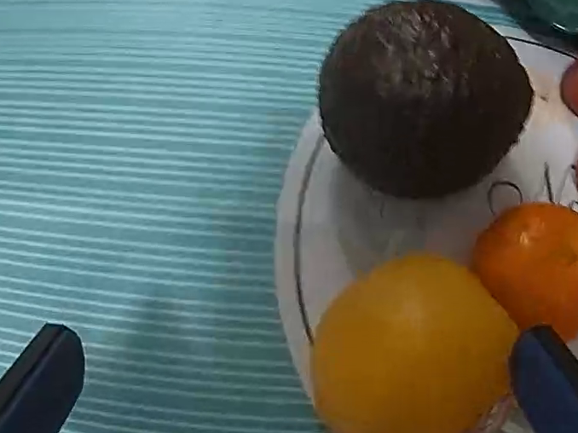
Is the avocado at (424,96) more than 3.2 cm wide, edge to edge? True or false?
true

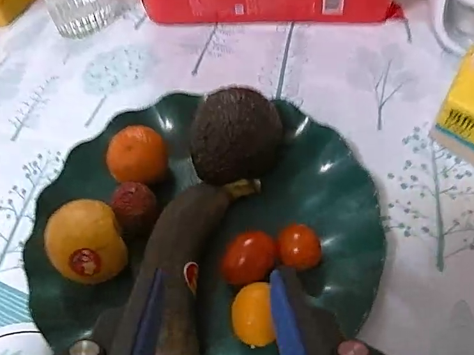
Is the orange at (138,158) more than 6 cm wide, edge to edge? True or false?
false

